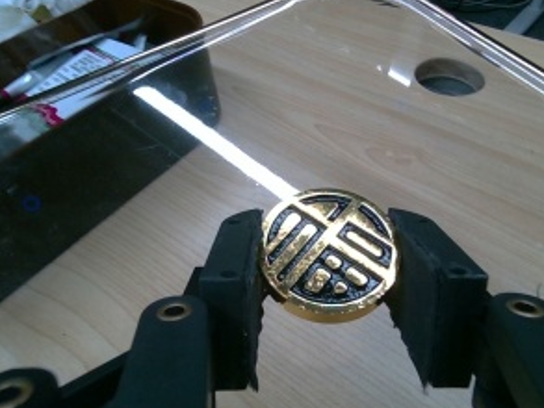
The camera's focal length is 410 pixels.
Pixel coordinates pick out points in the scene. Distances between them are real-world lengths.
distance from pixel x=450, y=260 to pixel x=17, y=243 is roughly 0.194 m
Measured from the camera, the farther of pixel x=275, y=15 and pixel x=518, y=84 is pixel x=275, y=15.
The camera sees pixel x=17, y=243 at a depth of 0.193 m.
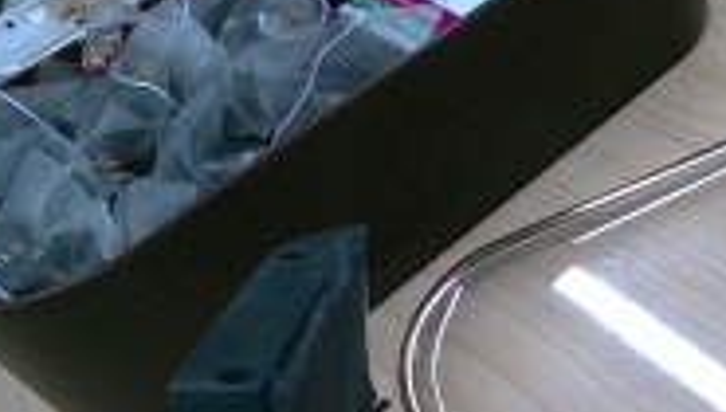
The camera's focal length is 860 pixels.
distance from pixel x=543, y=249 to pixel x=88, y=56 is roughly 0.148 m
Measured from the camera, the farther of pixel x=41, y=76 and pixel x=543, y=249 is pixel x=41, y=76.
The camera sees pixel x=468, y=17 at a depth of 0.214 m.
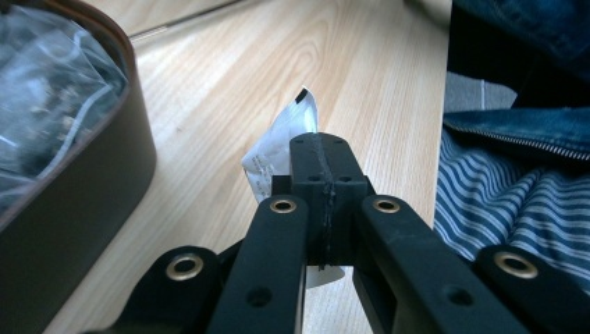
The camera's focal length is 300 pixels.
distance from pixel x=141, y=185 to pixel x=561, y=22 is roughly 0.323 m
Measured from the camera, the farther of pixel x=159, y=68 and pixel x=359, y=253 is pixel x=159, y=68.
The camera sees pixel x=141, y=185 at a depth of 0.140 m.
